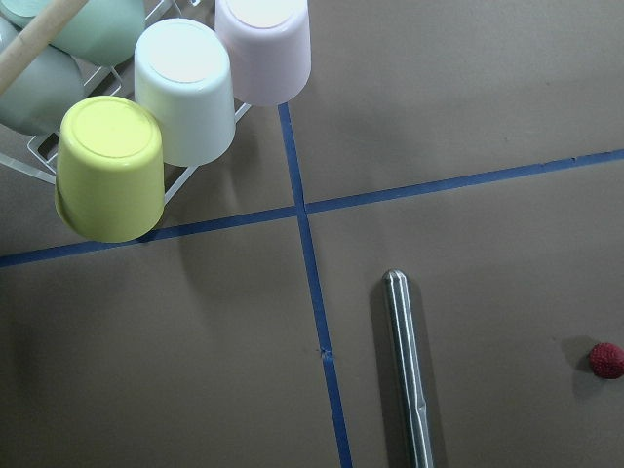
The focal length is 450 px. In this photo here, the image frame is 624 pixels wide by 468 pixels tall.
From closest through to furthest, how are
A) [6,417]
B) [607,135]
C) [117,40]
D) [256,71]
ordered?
[256,71]
[117,40]
[6,417]
[607,135]

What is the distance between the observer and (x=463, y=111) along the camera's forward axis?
0.44 meters

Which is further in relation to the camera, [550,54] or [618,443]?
[550,54]

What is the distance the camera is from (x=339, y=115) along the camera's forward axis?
0.43m

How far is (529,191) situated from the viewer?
42.8cm

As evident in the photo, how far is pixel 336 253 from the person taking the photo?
0.42m

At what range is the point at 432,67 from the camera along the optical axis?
44.1 cm

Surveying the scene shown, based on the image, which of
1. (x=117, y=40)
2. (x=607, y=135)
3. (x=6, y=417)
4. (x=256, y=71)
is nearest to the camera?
(x=256, y=71)

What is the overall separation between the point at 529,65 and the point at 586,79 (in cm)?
5.7

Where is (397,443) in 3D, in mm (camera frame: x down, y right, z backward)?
(182, 75, -400)

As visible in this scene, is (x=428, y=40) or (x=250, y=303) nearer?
(x=250, y=303)

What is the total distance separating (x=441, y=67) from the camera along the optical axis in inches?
17.36

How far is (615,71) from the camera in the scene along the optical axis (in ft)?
1.45

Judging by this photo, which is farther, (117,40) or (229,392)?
(229,392)

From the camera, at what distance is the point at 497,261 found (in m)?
0.42

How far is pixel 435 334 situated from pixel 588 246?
0.548 ft

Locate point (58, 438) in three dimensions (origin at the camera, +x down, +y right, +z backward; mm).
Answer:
(178, -223, -398)

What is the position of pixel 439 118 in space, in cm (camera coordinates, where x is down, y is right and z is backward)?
(-11.3, 12.2, -43.5)

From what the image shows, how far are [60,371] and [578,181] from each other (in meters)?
0.51

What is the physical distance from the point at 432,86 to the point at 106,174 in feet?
1.02

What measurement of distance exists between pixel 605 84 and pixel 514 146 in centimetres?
11.4

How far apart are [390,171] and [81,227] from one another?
266mm

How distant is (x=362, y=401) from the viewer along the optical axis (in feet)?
1.33
